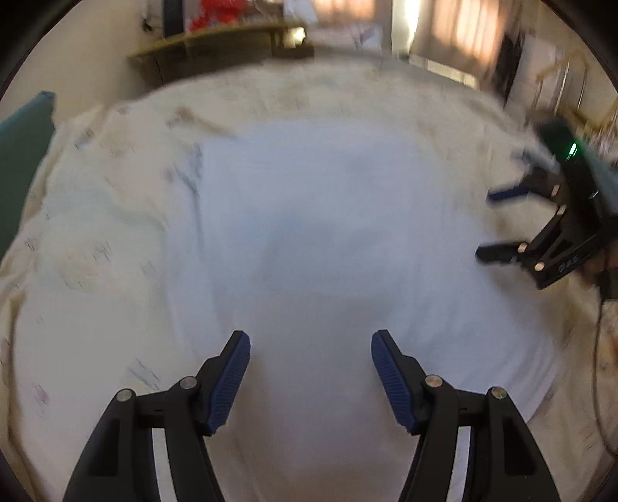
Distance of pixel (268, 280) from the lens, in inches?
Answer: Approximately 5.6 in.
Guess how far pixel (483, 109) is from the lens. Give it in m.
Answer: Pixel (483, 109) sits about 0.554 m away.
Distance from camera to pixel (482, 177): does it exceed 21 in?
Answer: Nope.
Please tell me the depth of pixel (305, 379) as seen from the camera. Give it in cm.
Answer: 11.4 cm, roughly.
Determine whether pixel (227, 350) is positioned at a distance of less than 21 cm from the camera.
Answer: Yep.
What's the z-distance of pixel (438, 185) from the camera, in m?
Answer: About 0.217 m.
